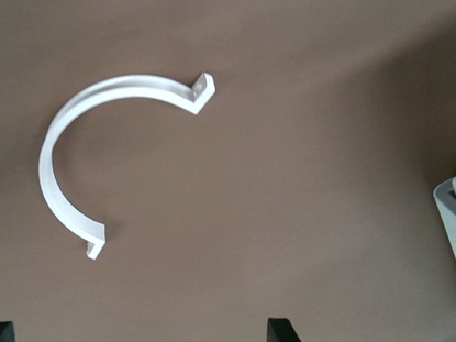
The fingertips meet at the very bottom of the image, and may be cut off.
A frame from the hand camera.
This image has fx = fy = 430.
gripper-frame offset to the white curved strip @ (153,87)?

Left: 0.003 meters / up: 0.108 meters / forward: 0.174 meters.

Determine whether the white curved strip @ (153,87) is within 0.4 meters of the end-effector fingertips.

Yes.

